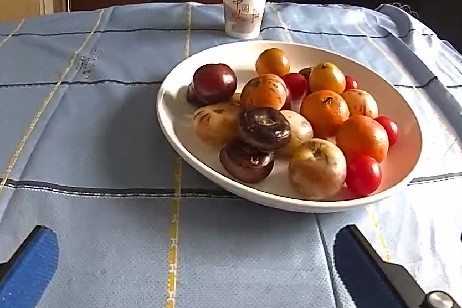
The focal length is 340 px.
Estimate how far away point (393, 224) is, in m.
0.24
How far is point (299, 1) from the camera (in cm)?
120.0
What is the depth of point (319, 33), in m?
0.52
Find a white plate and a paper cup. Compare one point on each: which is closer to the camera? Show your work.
White plate: pixel (405, 158), depth ≈ 26.0 cm
Paper cup: pixel (243, 6), depth ≈ 46.1 cm
Depths: 26.0 < 46.1
Answer: white plate
